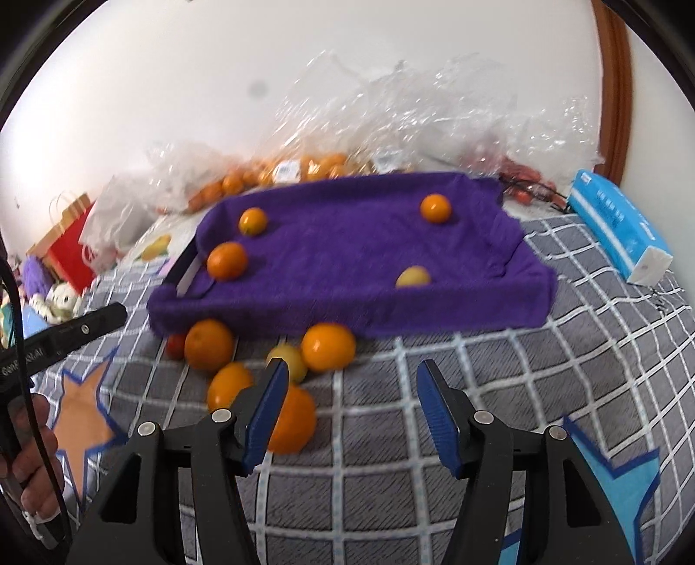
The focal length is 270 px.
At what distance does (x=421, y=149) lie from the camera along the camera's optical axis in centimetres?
32.4

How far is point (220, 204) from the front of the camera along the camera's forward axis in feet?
1.046

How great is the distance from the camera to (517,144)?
0.333 metres

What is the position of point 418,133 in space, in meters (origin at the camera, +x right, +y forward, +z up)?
(0.089, 0.307, 0.220)

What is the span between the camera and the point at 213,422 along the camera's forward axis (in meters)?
0.067

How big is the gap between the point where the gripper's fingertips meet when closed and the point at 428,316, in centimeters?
7.1

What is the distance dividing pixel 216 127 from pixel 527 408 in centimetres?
64.9

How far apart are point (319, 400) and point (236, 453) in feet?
0.338

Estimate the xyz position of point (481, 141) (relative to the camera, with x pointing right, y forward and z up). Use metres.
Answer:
(0.172, 0.285, 0.206)

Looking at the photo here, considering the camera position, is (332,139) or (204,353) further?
(332,139)

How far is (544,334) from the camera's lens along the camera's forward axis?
0.165 metres

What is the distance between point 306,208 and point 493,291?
249 mm

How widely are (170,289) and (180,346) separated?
0.062 m

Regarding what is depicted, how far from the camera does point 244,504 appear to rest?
10.9cm

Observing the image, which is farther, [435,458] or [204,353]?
[204,353]

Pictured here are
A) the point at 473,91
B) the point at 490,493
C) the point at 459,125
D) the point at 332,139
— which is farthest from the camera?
the point at 332,139

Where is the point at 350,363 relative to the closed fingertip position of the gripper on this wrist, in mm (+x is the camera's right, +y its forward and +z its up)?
(-3, 48, -9)

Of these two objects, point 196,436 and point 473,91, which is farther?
point 473,91

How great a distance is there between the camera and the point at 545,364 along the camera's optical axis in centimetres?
14.8

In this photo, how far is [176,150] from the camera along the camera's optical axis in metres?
0.293

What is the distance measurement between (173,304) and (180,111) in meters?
0.511

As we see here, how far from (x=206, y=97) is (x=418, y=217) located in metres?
0.501

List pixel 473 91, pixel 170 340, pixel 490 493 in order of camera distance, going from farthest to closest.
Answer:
pixel 473 91, pixel 170 340, pixel 490 493

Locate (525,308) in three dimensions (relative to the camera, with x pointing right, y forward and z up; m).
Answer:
(0.125, 0.165, -0.009)

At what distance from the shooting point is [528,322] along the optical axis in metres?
0.169

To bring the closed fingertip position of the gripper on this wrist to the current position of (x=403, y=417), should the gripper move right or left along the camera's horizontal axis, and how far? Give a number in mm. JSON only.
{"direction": "right", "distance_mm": 29}

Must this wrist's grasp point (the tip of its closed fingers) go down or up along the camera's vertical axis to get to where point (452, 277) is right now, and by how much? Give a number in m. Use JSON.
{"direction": "up", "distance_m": 0.052}
